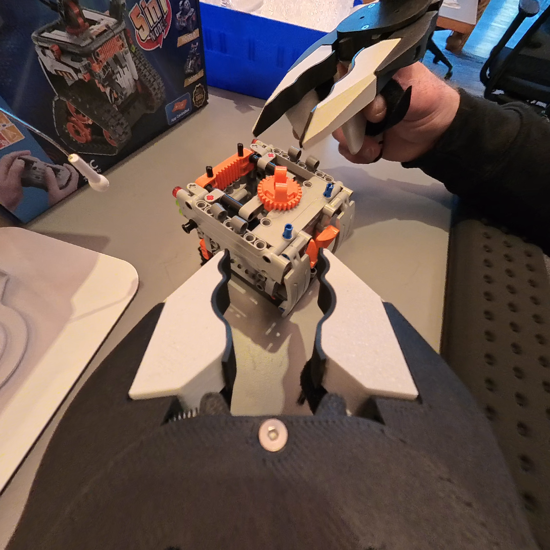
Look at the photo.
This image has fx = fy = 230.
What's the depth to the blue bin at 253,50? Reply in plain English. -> Measured from the camera, the blue bin at 253,50 is 13.7 in away.
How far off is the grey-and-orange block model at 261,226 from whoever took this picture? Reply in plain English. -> The camera sees the grey-and-orange block model at 261,226 at a depth of 5.6 in.
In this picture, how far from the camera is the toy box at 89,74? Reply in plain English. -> The depth of the toy box at 89,74 is 8.8 in.
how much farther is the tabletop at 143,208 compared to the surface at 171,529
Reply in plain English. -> Along the optical axis, the tabletop at 143,208 is offset behind the surface at 171,529 by 8.9 in.
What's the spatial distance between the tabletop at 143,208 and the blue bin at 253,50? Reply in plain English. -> Measured point to point, the tabletop at 143,208 and the blue bin at 253,50 are 11.8 in apart.
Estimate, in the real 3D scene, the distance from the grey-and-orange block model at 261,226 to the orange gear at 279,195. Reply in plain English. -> Measured in 3D, the distance from the grey-and-orange block model at 261,226 to the orange gear at 279,195 is 0.9 in.
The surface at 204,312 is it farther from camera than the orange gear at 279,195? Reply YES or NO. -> NO.
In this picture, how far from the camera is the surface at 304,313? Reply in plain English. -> From the look of it, the surface at 304,313 is 8.7 in from the camera.
